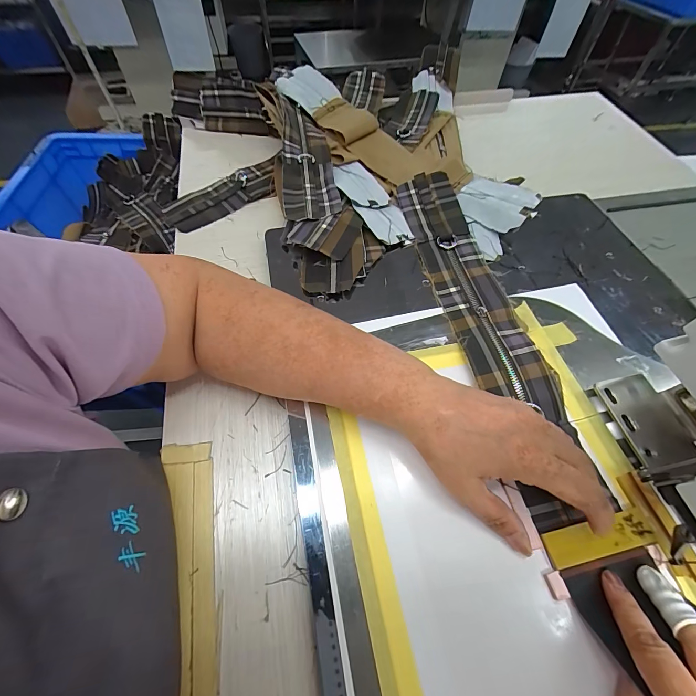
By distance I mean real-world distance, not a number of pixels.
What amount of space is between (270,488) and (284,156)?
0.411m

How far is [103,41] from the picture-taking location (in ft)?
4.632

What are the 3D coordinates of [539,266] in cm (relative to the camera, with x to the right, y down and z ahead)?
(22.4, -9.5, 38.9)

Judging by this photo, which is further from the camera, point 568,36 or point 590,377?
point 568,36

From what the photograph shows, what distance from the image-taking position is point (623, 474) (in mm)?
267

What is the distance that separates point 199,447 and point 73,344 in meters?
0.139

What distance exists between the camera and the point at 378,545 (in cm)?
24.4

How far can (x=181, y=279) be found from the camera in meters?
0.266

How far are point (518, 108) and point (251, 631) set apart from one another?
85.1cm

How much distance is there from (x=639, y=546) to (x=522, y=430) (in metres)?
0.132

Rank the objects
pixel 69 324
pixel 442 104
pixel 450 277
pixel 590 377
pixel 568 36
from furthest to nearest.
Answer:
pixel 568 36 → pixel 442 104 → pixel 450 277 → pixel 590 377 → pixel 69 324

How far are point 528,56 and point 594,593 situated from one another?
272.1 cm

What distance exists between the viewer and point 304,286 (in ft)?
1.187

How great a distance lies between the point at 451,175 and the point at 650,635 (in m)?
0.465

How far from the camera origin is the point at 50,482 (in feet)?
0.584

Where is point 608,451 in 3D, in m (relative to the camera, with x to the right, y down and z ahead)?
(0.217, 0.086, 0.278)

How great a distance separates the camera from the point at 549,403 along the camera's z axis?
0.961ft

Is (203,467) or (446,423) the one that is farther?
(203,467)

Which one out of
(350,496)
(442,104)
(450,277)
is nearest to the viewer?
(350,496)

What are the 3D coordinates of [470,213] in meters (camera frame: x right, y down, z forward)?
(0.154, -0.169, 0.419)

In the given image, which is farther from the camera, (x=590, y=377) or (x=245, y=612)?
(x=590, y=377)

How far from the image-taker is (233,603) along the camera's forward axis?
0.238m

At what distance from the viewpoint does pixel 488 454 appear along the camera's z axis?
0.733 feet
